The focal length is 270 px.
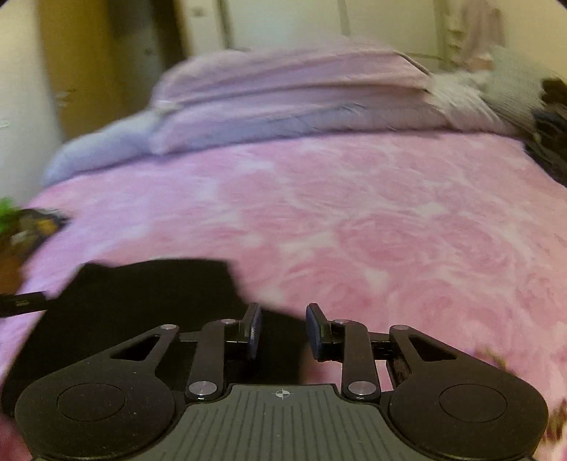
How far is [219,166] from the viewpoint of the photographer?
56.7 cm

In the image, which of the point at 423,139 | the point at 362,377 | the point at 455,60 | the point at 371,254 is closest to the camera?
the point at 362,377

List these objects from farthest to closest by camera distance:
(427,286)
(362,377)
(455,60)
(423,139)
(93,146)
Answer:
(455,60) → (93,146) → (423,139) → (427,286) → (362,377)

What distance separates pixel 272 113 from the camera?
2.081ft

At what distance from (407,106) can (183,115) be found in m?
0.58

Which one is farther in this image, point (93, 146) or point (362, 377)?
point (93, 146)

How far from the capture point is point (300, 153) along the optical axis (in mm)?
562

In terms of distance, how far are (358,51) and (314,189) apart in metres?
0.42

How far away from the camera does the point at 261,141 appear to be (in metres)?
0.67

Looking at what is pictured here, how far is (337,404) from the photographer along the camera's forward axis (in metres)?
0.05

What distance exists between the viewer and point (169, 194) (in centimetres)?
49.2

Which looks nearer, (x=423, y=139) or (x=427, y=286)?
(x=427, y=286)

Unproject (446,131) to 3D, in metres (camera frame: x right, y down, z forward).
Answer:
(0.459, -0.285, 0.633)

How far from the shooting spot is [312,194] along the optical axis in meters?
0.41

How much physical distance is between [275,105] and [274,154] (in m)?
0.16

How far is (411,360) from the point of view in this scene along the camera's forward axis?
65 mm

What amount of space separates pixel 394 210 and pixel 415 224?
41mm

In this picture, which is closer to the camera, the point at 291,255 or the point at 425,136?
the point at 291,255

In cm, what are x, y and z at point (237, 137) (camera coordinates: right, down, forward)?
(-11.7, -24.2, 66.9)

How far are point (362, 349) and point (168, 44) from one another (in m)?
3.39

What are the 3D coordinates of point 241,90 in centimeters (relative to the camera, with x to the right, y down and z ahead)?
(-10.4, -35.5, 62.0)

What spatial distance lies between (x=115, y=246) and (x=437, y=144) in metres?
0.69

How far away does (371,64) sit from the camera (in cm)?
55.1
